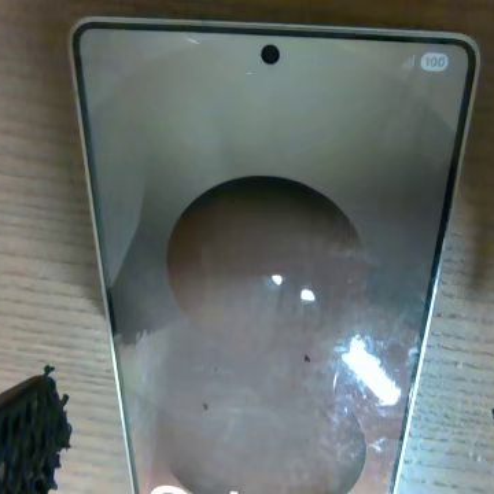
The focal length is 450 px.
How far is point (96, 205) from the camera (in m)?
0.102
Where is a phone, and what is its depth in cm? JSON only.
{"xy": [276, 132], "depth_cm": 9.3}
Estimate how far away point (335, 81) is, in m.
0.088
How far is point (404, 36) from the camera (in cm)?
8.4
